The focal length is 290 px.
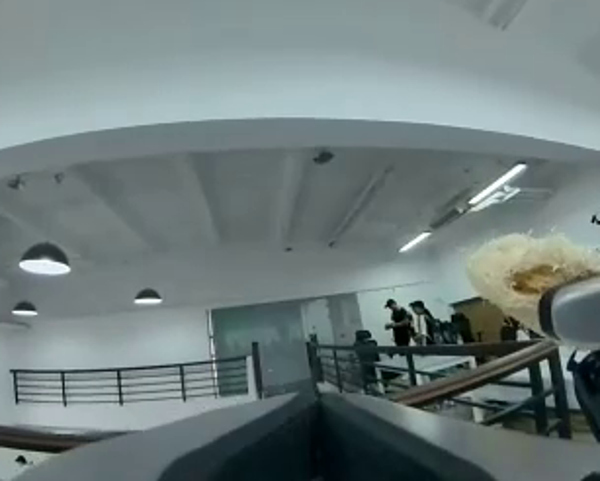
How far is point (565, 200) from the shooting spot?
3.718m

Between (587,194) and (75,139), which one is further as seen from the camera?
(587,194)

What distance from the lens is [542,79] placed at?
5.831 ft

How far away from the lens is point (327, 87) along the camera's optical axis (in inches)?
51.29

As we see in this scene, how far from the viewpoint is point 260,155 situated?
141.32 inches

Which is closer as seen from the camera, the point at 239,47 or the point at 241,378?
the point at 239,47

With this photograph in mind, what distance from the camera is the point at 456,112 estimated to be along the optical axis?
4.626 feet

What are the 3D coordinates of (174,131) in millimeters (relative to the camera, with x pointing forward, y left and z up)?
(1161, 527, 457)

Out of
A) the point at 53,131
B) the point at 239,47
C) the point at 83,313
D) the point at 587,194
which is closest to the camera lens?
the point at 53,131

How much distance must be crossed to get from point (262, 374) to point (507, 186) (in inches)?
214.47

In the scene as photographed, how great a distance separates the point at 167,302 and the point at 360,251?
4.128 m

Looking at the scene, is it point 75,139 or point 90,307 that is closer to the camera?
point 75,139

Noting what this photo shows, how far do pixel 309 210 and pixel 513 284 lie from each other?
4.834m

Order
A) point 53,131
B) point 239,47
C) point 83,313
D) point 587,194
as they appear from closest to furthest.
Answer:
point 53,131, point 239,47, point 587,194, point 83,313

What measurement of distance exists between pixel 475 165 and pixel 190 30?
4399 mm

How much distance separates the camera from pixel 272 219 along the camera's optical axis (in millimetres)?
5141

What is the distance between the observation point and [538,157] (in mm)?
1682

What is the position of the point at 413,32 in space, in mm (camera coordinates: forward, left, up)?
(1581, -705, 1332)

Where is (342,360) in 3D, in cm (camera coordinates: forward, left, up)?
(456.7, -69.2, -196.7)

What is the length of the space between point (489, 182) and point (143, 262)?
627.8 cm

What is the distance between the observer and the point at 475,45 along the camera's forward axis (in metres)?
1.692

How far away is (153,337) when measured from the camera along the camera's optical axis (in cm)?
522.0

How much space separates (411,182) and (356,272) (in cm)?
240.4
